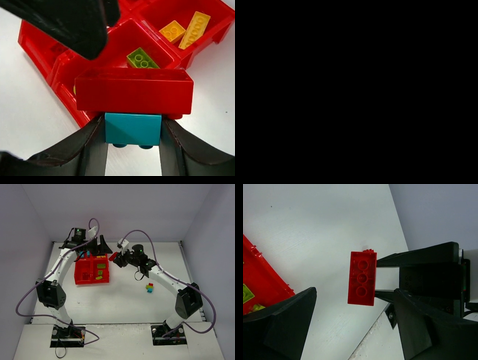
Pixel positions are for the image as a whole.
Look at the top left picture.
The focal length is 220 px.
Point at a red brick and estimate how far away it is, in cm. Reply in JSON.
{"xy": [133, 90], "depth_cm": 11.7}
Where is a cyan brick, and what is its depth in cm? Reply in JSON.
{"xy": [132, 128], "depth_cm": 12.3}
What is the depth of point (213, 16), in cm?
43.1
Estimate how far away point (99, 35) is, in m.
0.082
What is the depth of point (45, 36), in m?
0.420
